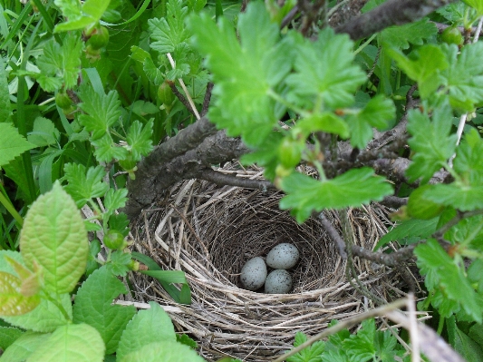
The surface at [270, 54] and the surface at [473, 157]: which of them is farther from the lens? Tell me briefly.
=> The surface at [473, 157] is the more distant one.
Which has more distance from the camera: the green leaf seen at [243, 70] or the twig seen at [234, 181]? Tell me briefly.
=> The twig is farther.
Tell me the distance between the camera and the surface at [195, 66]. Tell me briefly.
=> Depth: 465 millimeters.
